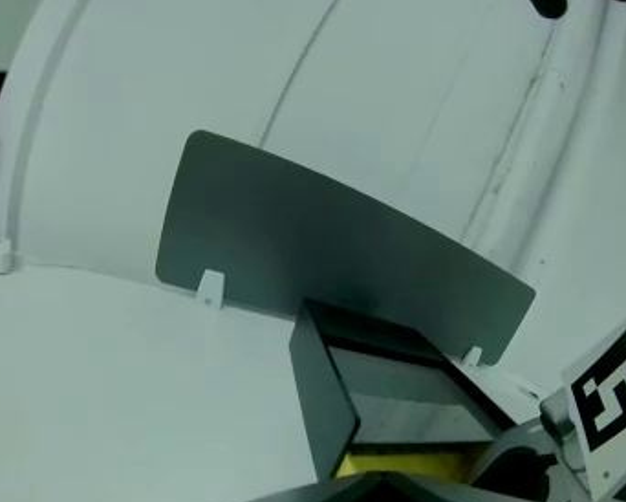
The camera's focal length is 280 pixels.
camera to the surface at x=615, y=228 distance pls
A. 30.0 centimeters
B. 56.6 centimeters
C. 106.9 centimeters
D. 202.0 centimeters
B. 56.6 centimeters
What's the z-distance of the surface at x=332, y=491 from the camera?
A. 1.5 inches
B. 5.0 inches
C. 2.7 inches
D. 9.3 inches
C. 2.7 inches
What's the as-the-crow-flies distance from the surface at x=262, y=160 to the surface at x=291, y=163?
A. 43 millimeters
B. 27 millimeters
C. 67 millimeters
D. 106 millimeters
A. 43 millimeters
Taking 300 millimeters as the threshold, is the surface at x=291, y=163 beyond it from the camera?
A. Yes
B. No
A. Yes
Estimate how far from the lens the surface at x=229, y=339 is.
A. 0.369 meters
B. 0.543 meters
A. 0.369 meters
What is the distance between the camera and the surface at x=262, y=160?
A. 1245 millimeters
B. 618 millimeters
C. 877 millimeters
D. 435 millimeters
D. 435 millimeters
